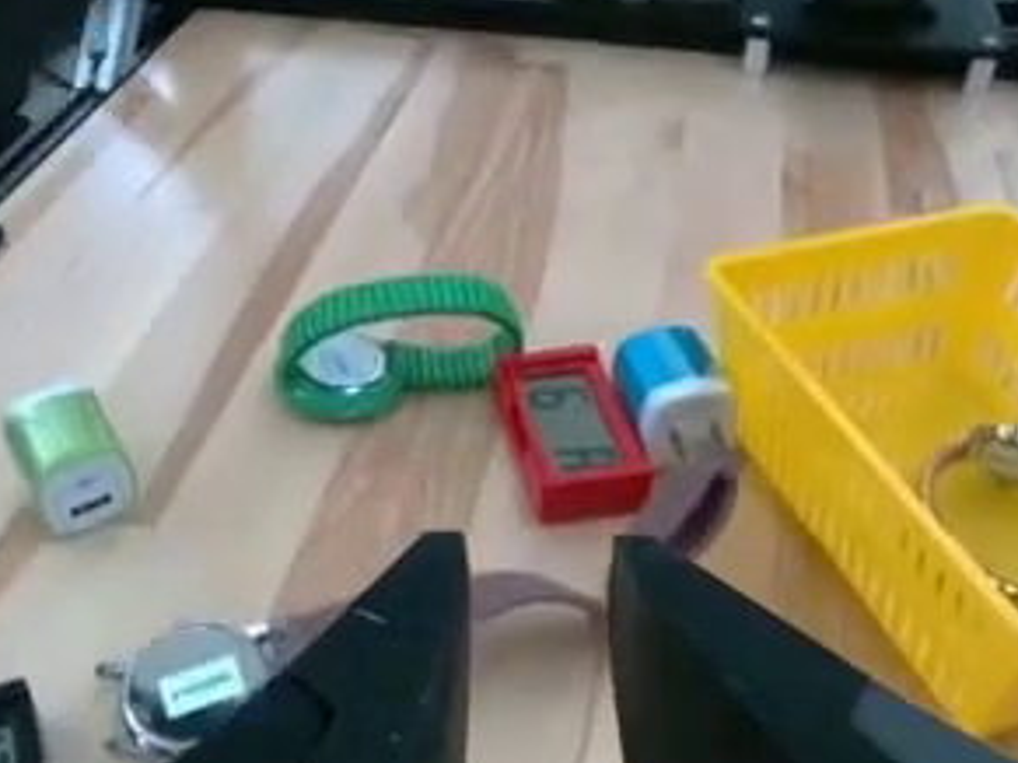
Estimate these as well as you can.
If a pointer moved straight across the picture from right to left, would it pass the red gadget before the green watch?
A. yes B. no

A

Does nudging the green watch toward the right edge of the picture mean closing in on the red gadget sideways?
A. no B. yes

B

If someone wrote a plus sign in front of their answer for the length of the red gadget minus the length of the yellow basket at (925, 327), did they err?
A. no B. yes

B

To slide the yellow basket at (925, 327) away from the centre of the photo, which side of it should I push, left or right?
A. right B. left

B

